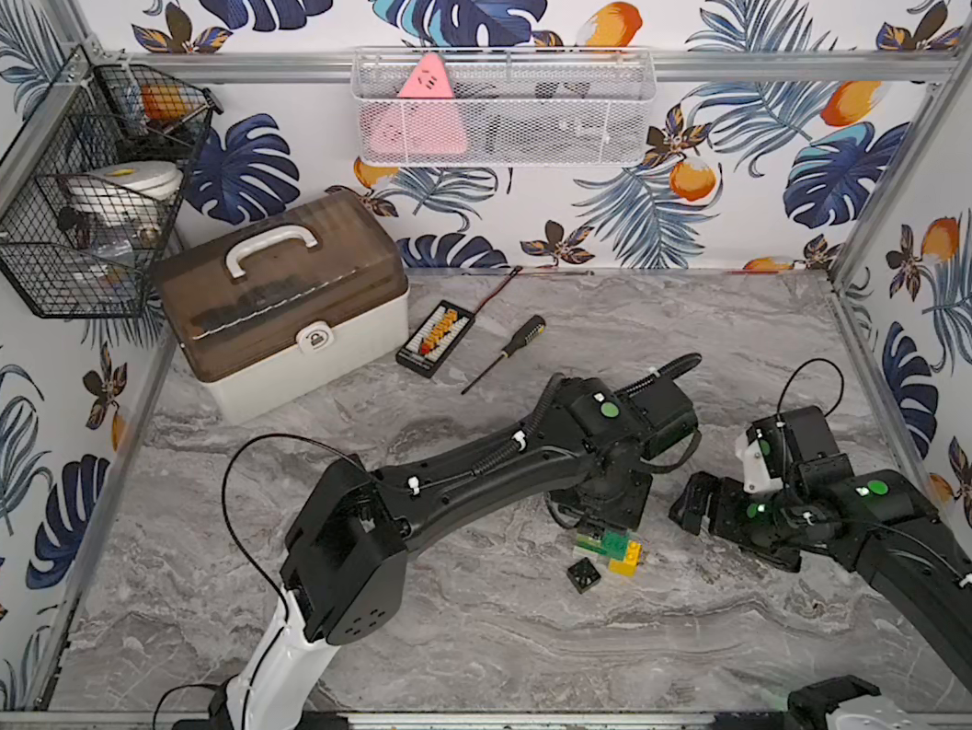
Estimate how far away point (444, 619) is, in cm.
85.8
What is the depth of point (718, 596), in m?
0.875
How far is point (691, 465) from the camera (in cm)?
99.4
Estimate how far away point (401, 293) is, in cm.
101.4
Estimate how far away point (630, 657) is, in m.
0.829
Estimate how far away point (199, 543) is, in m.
0.917
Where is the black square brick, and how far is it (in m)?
(582, 576), 0.872 m
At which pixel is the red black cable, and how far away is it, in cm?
(514, 272), 123.4 cm
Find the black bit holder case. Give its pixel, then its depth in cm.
(435, 337), 111.4 cm
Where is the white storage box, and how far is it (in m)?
(275, 310), 0.901 m
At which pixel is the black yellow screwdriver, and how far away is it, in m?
(524, 335), 1.116 m
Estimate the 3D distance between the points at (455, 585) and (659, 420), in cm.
39.4
